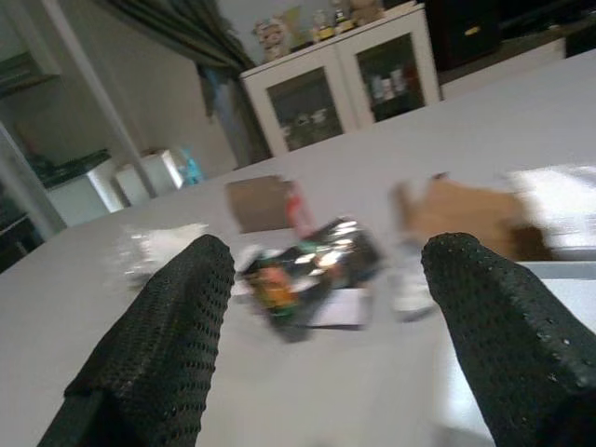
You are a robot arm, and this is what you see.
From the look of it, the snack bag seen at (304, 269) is 24.9 centimetres from the camera.
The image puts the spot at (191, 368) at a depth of 7.0 centimetres.
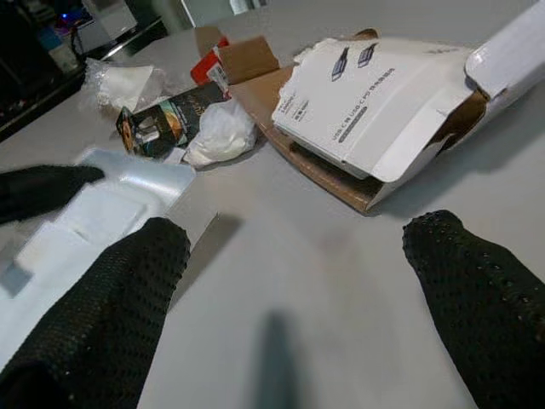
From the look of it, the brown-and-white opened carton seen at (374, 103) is 15.9 centimetres from the camera.
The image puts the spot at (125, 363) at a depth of 6.6 centimetres.
